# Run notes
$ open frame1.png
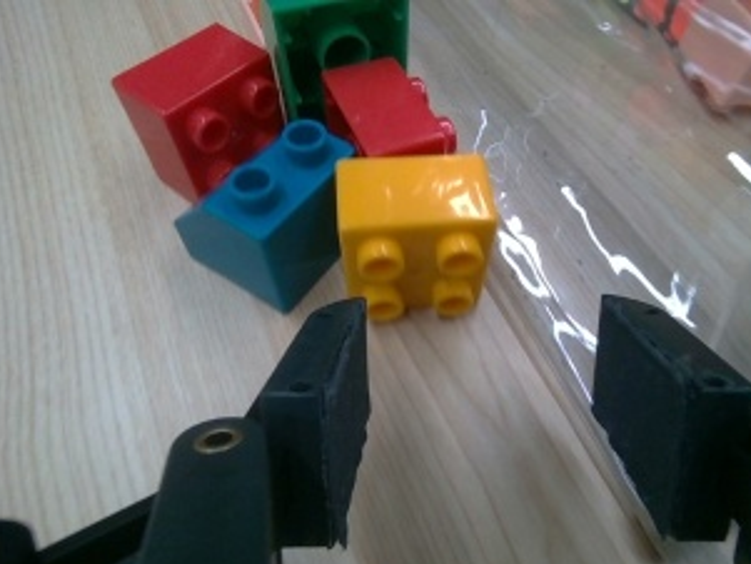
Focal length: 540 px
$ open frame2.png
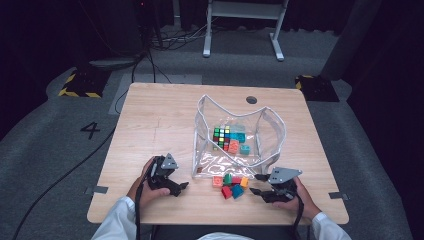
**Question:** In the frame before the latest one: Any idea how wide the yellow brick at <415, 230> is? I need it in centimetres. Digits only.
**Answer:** 3.1

